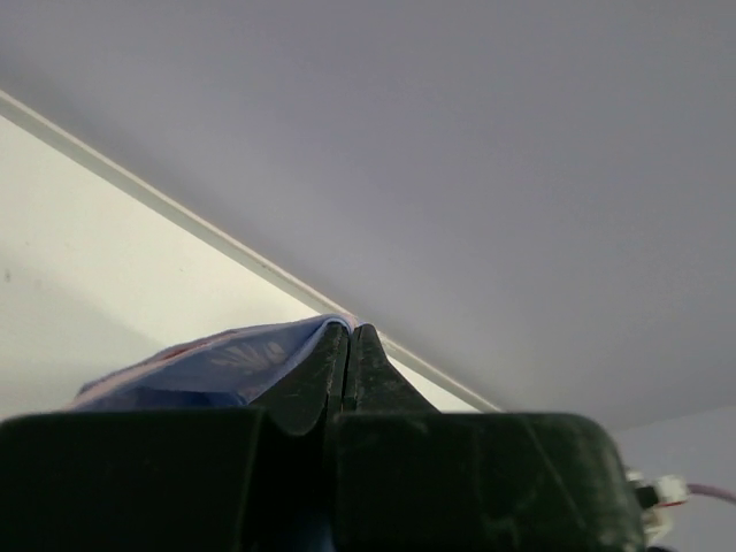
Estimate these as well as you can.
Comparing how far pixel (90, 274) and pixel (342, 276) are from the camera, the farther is pixel (342, 276).
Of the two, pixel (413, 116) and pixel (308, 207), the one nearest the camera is pixel (413, 116).
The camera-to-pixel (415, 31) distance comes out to 36 cm.
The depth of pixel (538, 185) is 46 cm.
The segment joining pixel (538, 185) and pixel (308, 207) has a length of 24 cm.
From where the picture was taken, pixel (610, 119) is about 40 cm away.
